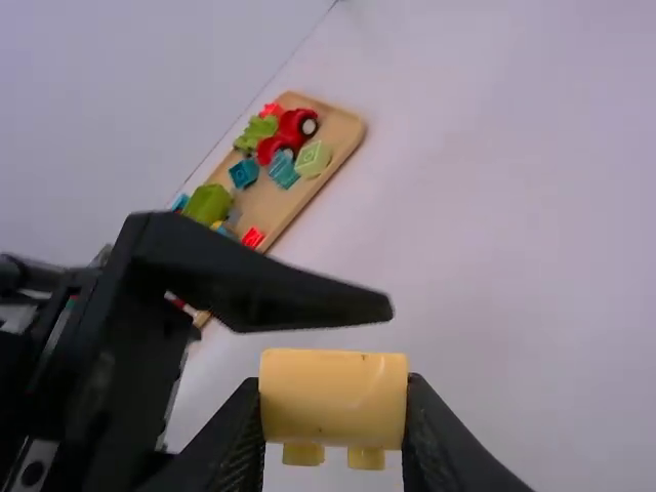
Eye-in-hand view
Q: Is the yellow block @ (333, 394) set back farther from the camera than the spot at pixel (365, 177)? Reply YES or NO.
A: NO
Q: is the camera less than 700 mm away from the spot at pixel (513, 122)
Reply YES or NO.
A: YES
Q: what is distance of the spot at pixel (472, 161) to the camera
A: 33.2 cm
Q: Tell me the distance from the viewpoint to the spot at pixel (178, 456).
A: 6.1 cm
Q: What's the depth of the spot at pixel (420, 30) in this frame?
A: 49.1 cm
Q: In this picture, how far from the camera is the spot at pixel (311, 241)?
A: 41.7 cm
